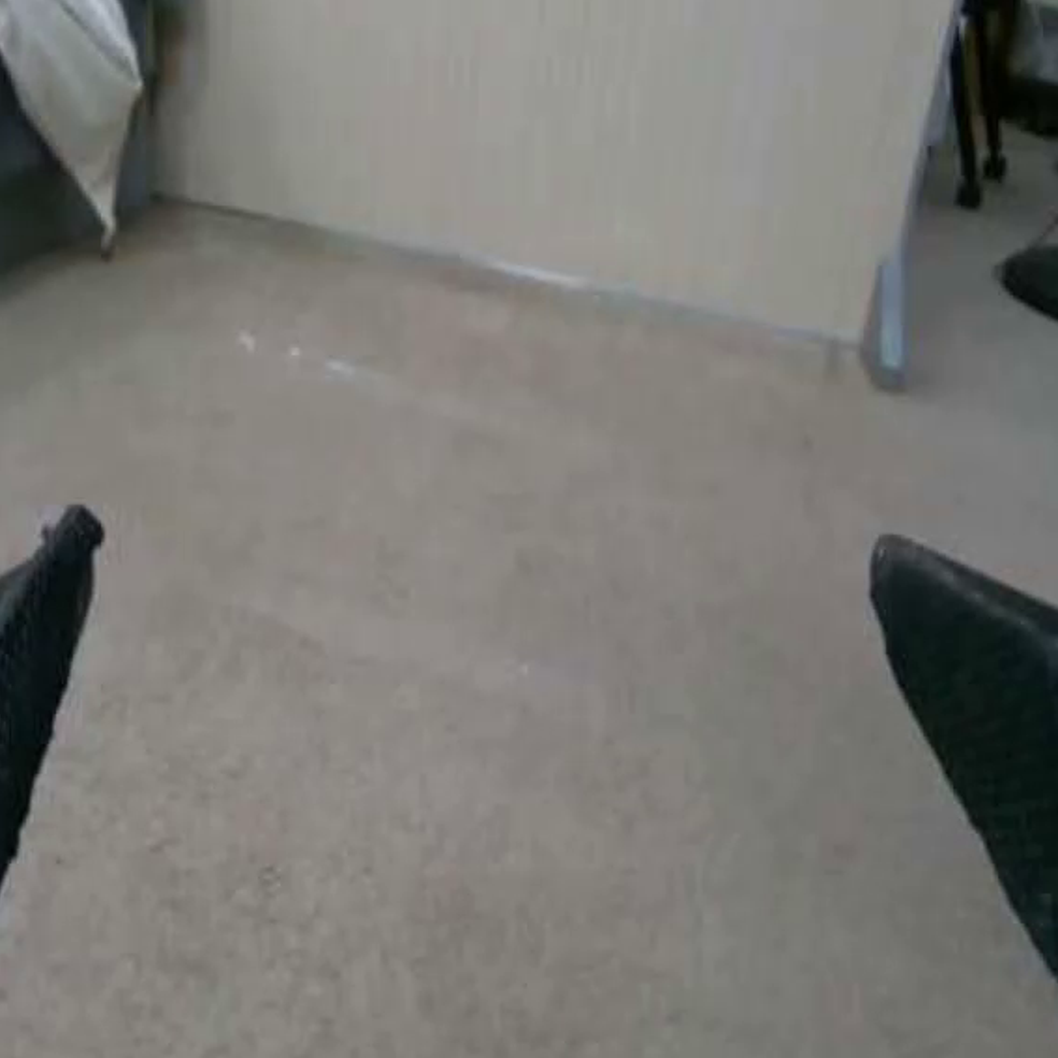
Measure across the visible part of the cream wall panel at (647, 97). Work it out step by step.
Real size ≈ 108.5 cm
Edge pixels: (181, 21), (926, 143)
Apparent size = √((926 - 181)² + (143 - 21)²) = 755 px
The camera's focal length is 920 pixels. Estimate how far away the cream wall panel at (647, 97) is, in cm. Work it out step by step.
Distance from the camera = focal length · real size / apparent size = 920 · 108.5 / 755 = 132.2 cm
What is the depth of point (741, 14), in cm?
117.6
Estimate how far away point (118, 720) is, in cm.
60.0
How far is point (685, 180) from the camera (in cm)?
126.7
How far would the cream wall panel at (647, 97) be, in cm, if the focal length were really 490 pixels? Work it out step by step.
Distance from the camera = focal length · real size / apparent size = 490 · 108.5 / 755 = 70.4 cm
